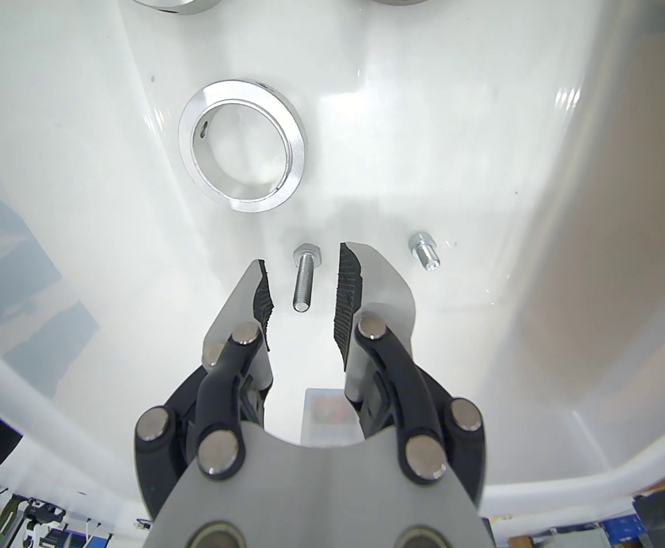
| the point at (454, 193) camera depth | 12 cm |
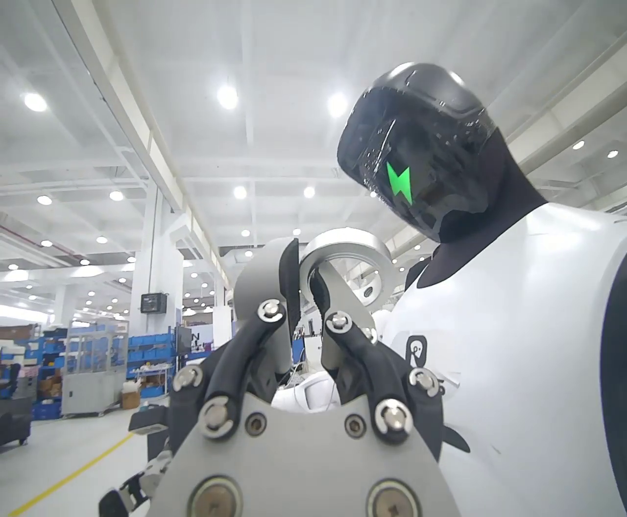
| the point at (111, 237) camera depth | 631 cm |
